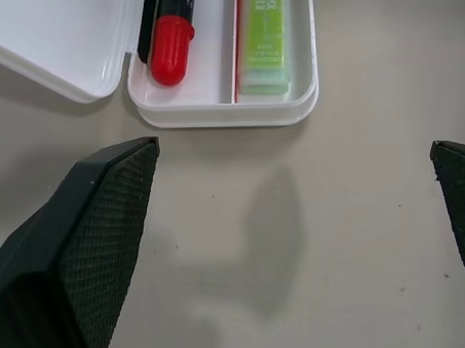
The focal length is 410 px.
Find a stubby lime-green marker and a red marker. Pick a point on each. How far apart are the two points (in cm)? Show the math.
Stubby lime-green marker: at (264, 69), depth ≈ 19.3 cm
Red marker: at (172, 30), depth ≈ 19.5 cm
Difference across the image ≈ 4.8 cm
Depth difference = 19.5 - 19.3 = 0.2 cm
Total distance = √(difference across the image² + depth difference²) = √(4.8² + 0.2²) = 4.8 cm
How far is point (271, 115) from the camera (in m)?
0.18
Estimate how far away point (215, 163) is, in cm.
18.0
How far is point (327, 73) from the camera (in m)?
0.20
